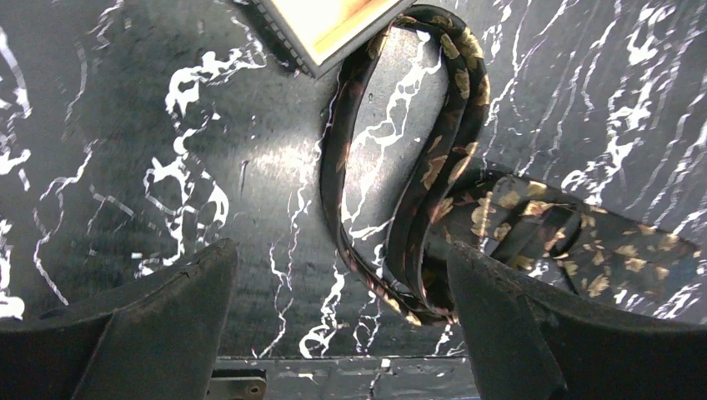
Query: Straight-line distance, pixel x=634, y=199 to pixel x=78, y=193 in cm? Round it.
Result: 47 cm
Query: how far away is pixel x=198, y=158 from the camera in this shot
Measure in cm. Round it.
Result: It's 22 cm away.
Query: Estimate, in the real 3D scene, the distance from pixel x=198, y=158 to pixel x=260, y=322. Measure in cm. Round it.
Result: Estimated: 14 cm.
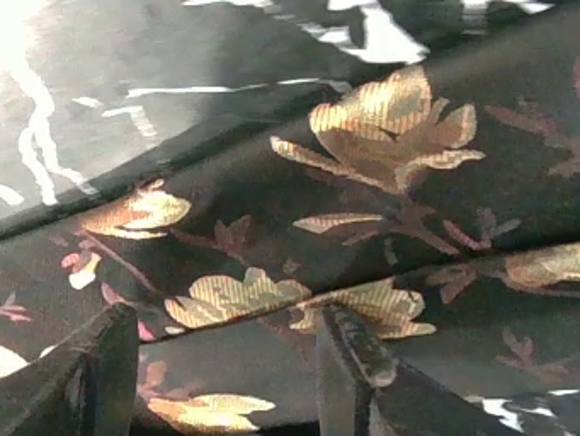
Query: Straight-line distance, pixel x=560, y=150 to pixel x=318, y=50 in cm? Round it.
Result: 4 cm
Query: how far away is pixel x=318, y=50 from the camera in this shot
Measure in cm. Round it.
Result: It's 12 cm away.
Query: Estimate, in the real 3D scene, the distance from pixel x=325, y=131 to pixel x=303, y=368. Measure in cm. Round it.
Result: Estimated: 6 cm.
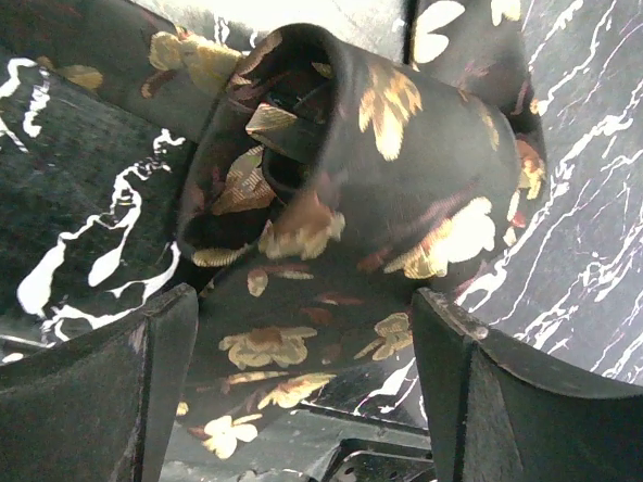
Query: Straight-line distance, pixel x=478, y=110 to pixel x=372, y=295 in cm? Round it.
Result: 6 cm
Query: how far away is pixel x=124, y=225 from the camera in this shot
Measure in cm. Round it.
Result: It's 15 cm away.
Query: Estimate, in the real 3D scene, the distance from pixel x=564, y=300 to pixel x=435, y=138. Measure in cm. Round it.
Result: Estimated: 22 cm.
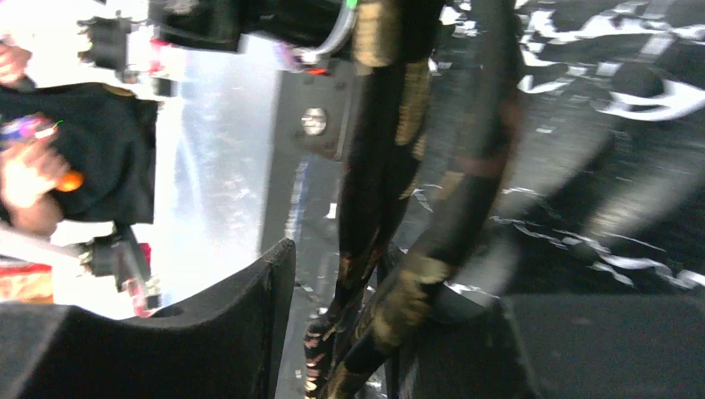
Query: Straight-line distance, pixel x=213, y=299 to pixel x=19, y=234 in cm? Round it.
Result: 102 cm
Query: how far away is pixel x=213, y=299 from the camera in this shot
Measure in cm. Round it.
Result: It's 8 cm away.
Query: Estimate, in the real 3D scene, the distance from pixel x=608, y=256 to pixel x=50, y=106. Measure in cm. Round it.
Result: Estimated: 110 cm.
